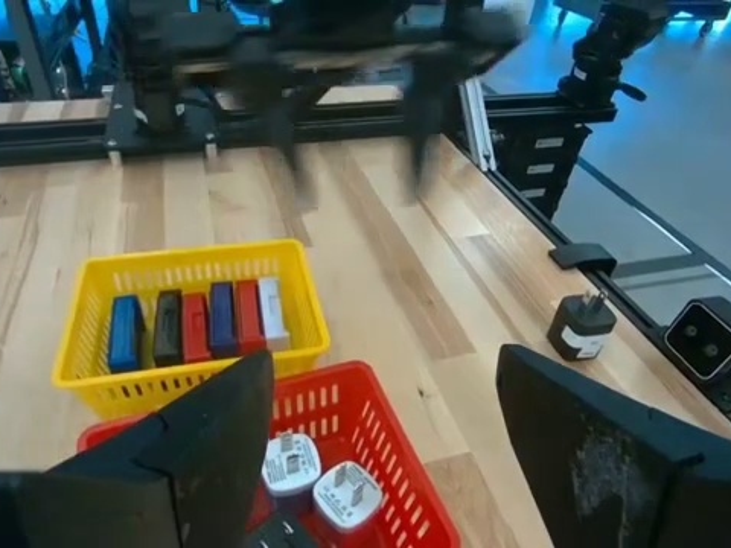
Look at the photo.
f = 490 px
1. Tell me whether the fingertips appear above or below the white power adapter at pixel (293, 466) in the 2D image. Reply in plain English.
The fingertips appear above the white power adapter at pixel (293, 466) in the 2D image.
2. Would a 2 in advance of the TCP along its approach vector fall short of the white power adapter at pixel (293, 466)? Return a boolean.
true
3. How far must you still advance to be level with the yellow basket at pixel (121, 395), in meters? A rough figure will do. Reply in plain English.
Depth-wise, along the approach, the yellow basket at pixel (121, 395) lies in front of the fingers by 0.14 m.
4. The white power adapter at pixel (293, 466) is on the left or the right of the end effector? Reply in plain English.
The side of the gripper that the white power adapter at pixel (293, 466) is on is the left.
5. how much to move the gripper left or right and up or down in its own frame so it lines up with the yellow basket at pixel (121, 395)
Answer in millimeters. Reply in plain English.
The in-plane displacement from the gripper axis to the yellow basket at pixel (121, 395) amounts to 137 mm left and 100 mm down.
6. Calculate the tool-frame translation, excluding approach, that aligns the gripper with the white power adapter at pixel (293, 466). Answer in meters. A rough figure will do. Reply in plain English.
To line the gripper up with the white power adapter at pixel (293, 466) in its own frame, it should move 0.04 m left and 0.12 m down.
